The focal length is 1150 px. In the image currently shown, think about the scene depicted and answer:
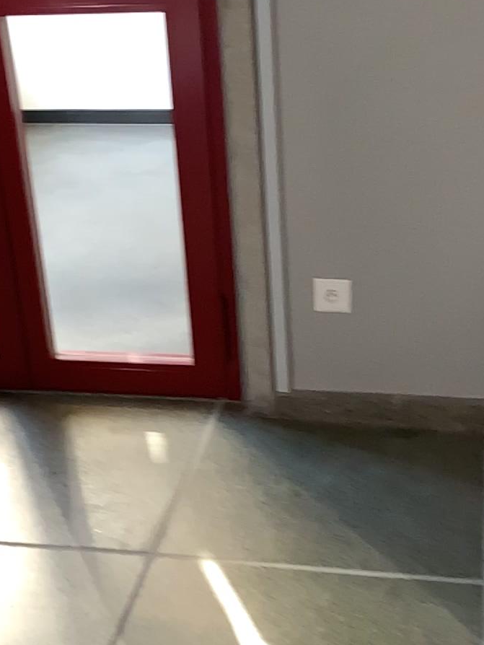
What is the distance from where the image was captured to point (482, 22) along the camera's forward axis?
2451mm

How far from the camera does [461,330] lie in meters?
2.76

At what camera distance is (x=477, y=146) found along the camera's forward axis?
2.57 meters

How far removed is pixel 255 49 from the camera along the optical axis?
2565mm

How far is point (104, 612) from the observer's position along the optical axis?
7.51 ft

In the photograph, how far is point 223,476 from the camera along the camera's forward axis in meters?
2.71

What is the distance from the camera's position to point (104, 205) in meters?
4.55

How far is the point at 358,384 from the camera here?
2883 mm

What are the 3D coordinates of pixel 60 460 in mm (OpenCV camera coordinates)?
(-446, 339, 2829)

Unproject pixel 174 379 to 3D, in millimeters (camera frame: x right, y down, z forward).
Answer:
(-176, 148, 3009)

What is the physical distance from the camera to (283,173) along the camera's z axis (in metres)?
2.69
